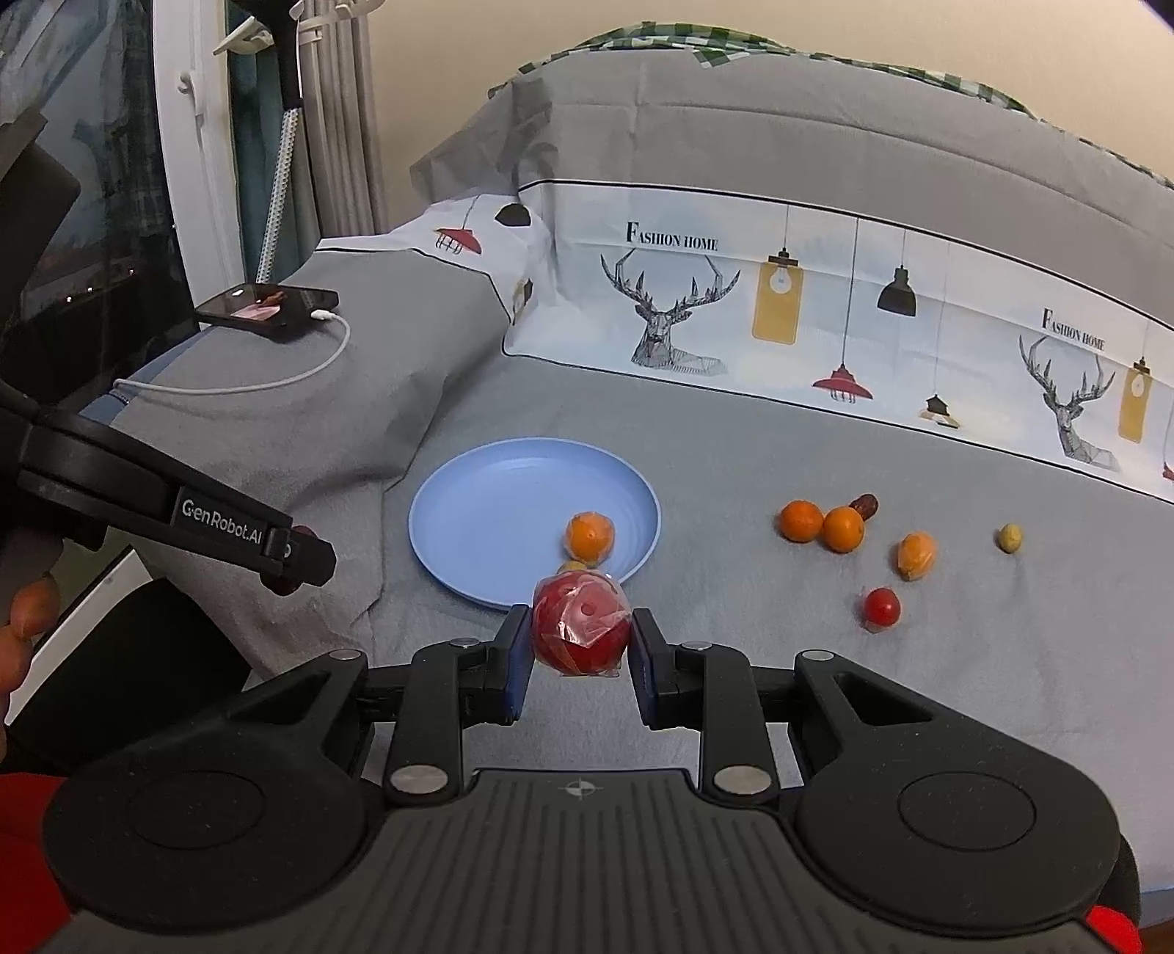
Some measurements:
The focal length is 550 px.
Which way, right or left, would the red fruit at column 580, row 627 travel in the picture if someone kicked it straight at the orange at column 800, row 521?
right

Suppose the robot spins its wrist half a turn around the camera's viewing axis. Would the red fruit at column 580, row 627 then appear left or right of the orange at column 800, row 521?
right

Assuming they are the same real size, which would fill more of this camera's frame, the orange at column 800, row 521 or the red fruit at column 580, row 627?
the red fruit

Suppose you list the objects from nearest to farthest relative to the camera. Is the orange at column 800, row 521 listed later than the red fruit at column 580, row 627?
yes

